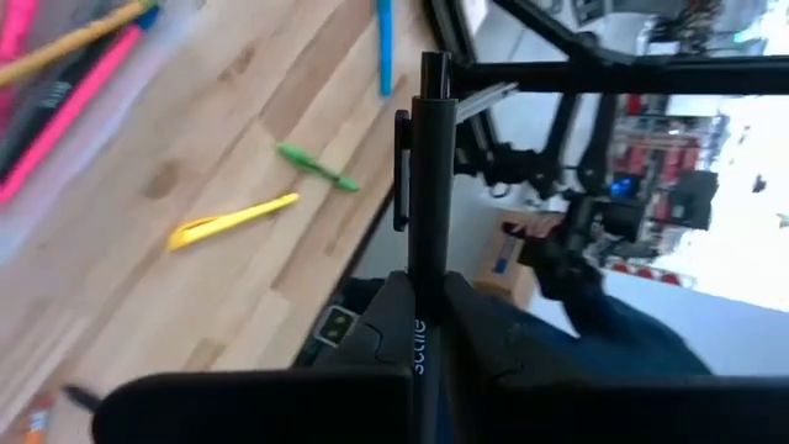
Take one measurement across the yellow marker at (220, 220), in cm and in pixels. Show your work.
Actual size ≈ 12.7 cm
Edges: (168, 241), (291, 193)
Size in pixels = √((291 - 168)² + (241 - 193)²) = 132 px
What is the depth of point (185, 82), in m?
0.314
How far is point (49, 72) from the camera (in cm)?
23.7
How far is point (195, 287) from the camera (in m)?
0.355
